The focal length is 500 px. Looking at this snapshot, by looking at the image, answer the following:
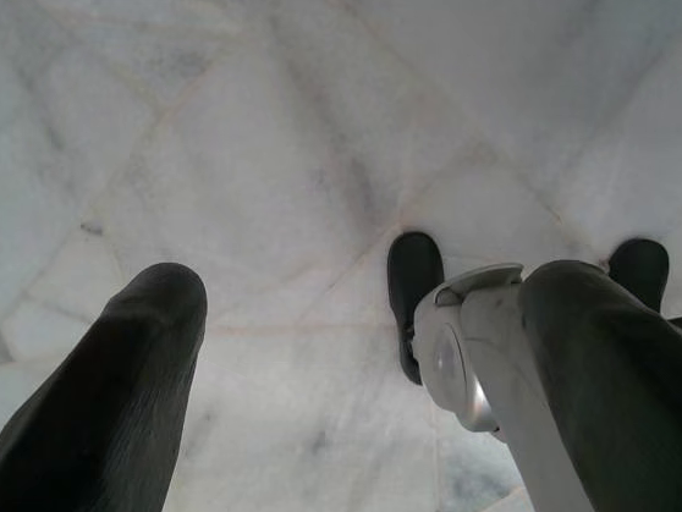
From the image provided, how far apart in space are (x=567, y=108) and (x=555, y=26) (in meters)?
0.092

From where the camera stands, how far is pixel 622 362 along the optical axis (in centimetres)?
7.2

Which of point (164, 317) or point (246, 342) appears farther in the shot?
point (246, 342)

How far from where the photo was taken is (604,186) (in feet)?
1.926

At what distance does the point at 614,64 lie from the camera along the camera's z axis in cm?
57.1

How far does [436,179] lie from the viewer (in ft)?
1.942

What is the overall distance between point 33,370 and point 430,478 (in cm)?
53.9

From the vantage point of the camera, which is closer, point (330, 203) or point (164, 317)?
point (164, 317)

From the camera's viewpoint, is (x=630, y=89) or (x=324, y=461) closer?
(x=630, y=89)

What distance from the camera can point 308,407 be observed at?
631 millimetres

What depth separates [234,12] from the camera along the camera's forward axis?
0.579 m

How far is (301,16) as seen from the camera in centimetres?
57.6

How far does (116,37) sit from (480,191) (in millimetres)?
471

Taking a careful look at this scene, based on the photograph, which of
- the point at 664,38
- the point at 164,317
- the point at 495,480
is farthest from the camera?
the point at 495,480

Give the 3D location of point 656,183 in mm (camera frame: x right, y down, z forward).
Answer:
(367, -84, 585)

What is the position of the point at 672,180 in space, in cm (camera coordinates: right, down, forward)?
(38.5, -8.8, 58.4)

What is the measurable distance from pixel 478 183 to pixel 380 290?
0.171 metres

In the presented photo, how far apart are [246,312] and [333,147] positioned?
22.9 cm

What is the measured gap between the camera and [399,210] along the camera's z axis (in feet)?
1.963

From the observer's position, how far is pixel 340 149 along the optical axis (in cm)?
59.3

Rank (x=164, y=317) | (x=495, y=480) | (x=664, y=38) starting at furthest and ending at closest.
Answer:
(x=495, y=480), (x=664, y=38), (x=164, y=317)

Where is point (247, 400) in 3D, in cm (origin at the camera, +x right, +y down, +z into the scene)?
(-12.0, 18.5, 63.5)

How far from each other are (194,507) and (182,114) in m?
0.511
